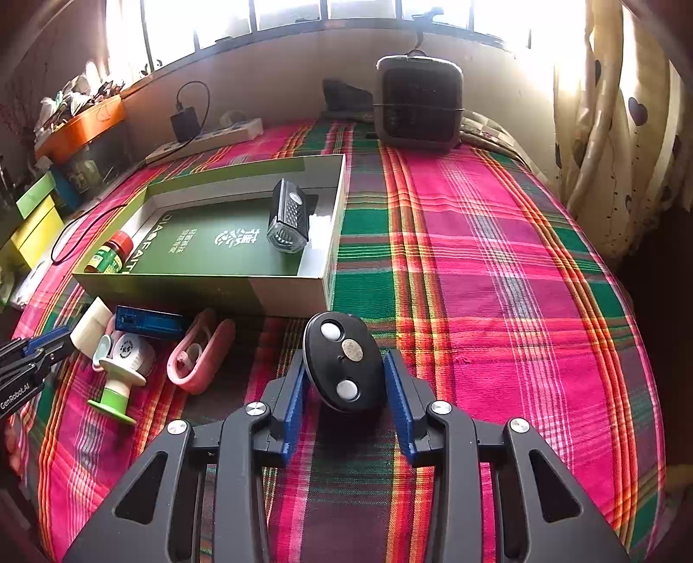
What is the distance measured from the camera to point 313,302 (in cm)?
13.7

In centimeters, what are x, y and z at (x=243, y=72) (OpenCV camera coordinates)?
(-20.3, -43.5, 37.0)

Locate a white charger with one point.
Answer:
(91, 323)

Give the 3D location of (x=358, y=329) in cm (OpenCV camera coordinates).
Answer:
(0.6, 1.8, 12.2)

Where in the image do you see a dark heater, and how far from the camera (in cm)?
(418, 102), 26.0 cm

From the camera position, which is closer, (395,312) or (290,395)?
(290,395)

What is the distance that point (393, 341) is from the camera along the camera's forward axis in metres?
0.138

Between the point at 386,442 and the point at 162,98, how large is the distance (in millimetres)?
729

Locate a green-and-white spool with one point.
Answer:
(117,390)

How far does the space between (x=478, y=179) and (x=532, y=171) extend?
169mm

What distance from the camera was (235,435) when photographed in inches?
2.50

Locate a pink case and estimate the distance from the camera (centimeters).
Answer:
(195, 360), 12.4 centimeters

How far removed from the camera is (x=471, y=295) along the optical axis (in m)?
0.154

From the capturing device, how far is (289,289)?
5.12 inches

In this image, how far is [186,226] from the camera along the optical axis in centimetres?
22.2

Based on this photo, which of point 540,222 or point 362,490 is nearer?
point 362,490

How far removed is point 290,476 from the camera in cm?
9.6

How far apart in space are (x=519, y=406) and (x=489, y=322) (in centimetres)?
5.4

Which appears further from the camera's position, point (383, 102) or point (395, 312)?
point (383, 102)

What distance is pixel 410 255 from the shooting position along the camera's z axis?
0.178m

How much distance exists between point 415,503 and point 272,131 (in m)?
0.529
